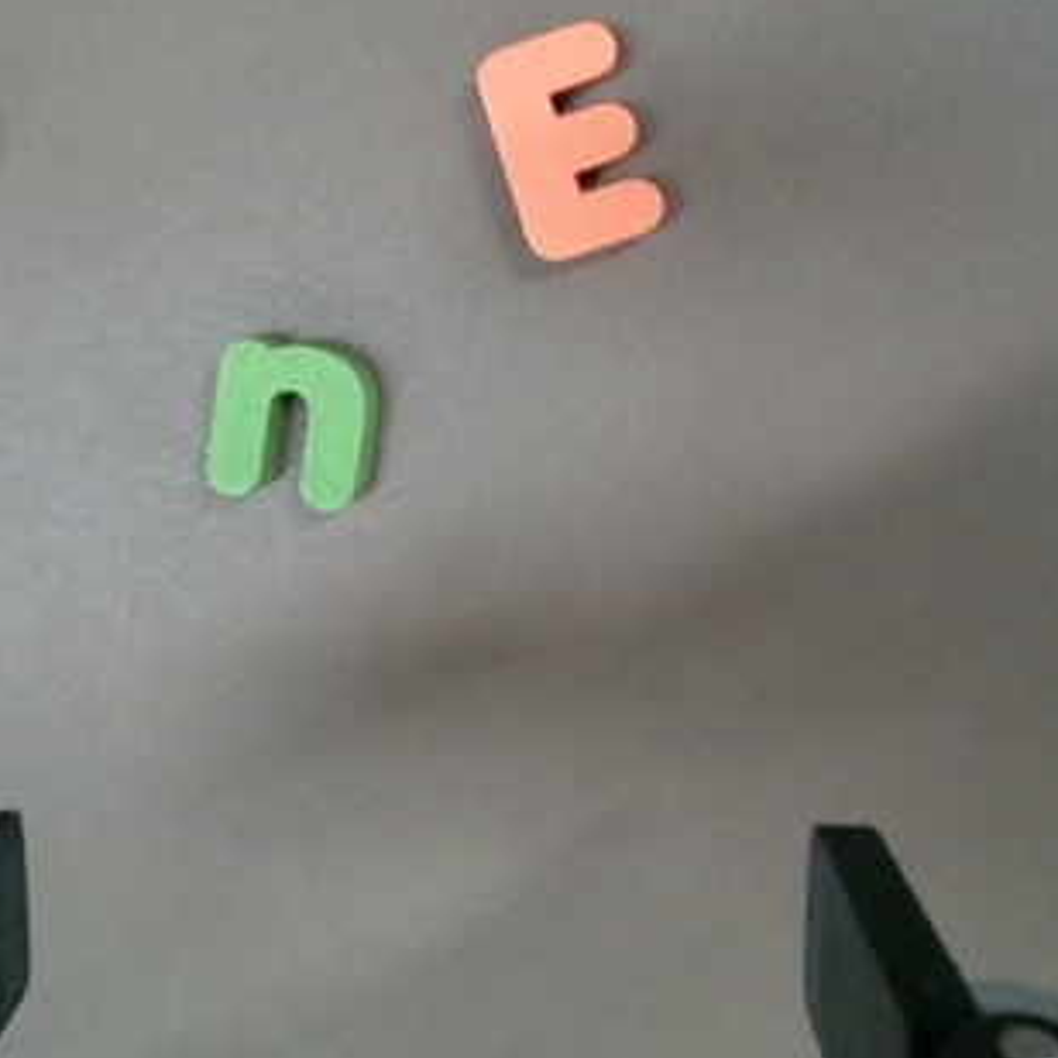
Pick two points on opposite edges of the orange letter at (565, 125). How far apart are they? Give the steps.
Real size ≈ 3.1 cm
Opposite edges: (539, 37), (602, 248)
Size in pixels = √((602 - 539)² + (248 - 37)²) = 220 px
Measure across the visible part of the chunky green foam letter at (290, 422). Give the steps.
Real size ≈ 2.5 cm
Opposite edges: (213, 413), (376, 434)
Size in pixels = √((376 - 213)² + (434 - 413)²) = 164 px
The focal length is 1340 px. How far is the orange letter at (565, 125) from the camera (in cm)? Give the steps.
Distance = focal length × real size / size in pixels = 1340 × 3.1 / 220 = 18.9 cm
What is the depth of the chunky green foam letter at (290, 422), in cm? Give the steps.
Distance = focal length × real size / size in pixels = 1340 × 2.5 / 164 = 20.4 cm
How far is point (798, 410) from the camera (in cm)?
19.9
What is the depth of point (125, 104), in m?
0.206
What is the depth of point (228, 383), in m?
0.199
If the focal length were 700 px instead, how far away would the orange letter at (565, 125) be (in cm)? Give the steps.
Distance = focal length × real size / size in pixels = 700 × 3.1 / 220 = 9.9 cm
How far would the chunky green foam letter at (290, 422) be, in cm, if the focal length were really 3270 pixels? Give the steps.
Distance = focal length × real size / size in pixels = 3270 × 2.5 / 164 = 49.8 cm
